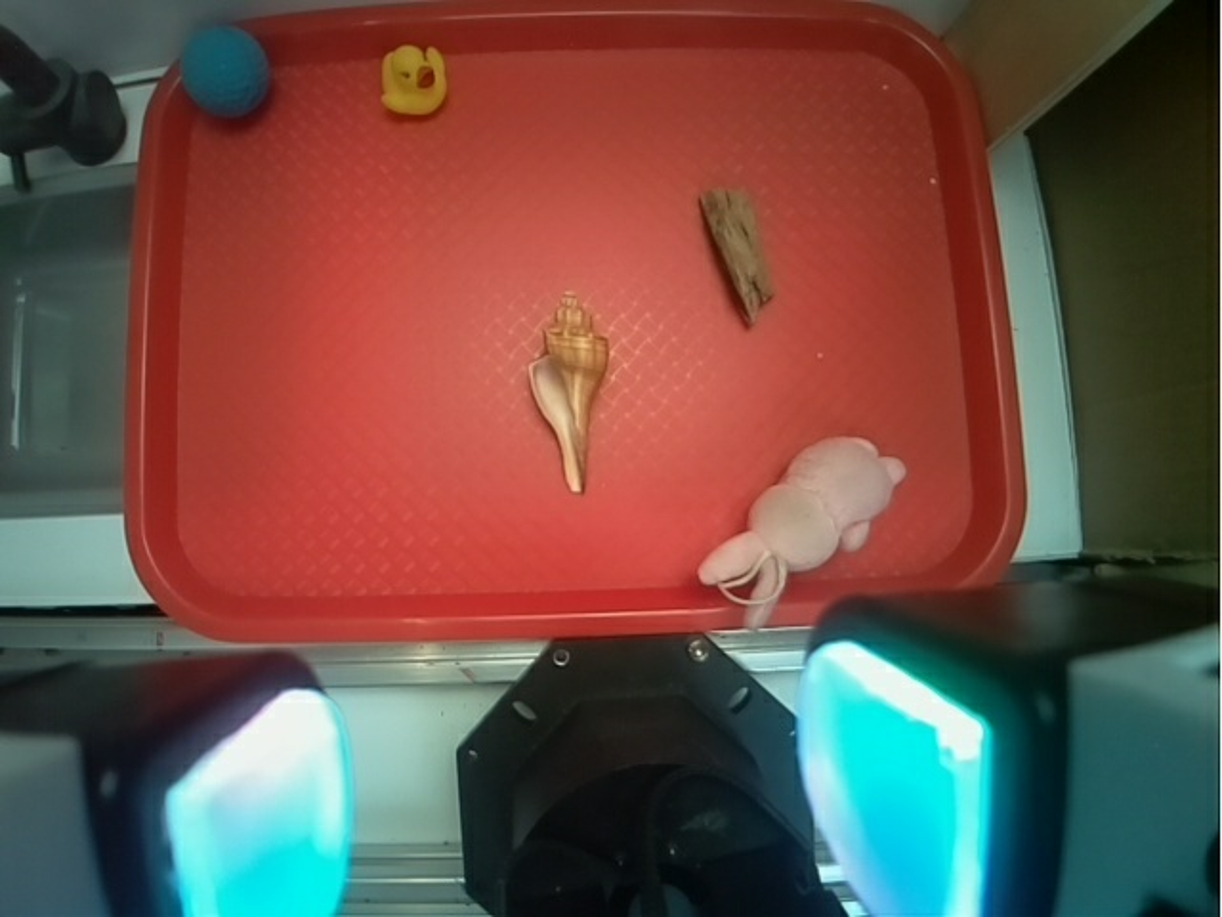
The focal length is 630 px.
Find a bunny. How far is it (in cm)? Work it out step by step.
Position in the image: (837, 486)
Endpoints: (765, 489), (833, 552)
Span in pixels = √((833 − 765)² + (552 − 489)²) = 93 px
True span ≈ 3.6 cm
Depth = focal length × true span / span in pixels = 630 × 3.6 / 93 = 24.4 cm
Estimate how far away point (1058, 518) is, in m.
0.292
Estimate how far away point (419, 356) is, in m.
0.288
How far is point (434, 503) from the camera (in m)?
0.284
